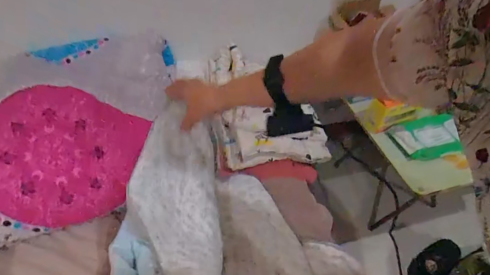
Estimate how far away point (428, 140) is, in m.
0.901
